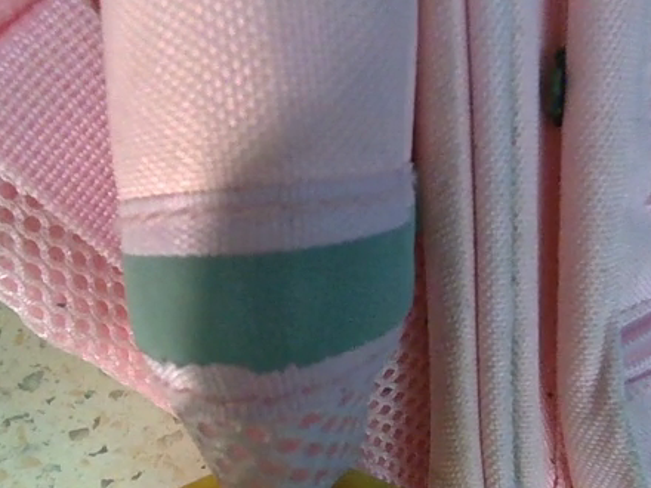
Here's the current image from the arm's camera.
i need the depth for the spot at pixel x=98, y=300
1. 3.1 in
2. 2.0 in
1.
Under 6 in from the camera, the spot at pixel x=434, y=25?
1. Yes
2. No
1.
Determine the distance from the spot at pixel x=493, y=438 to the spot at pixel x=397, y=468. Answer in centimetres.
1.7 cm
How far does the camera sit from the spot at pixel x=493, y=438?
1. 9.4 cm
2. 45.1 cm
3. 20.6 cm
1.
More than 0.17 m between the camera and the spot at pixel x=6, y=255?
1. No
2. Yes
1.
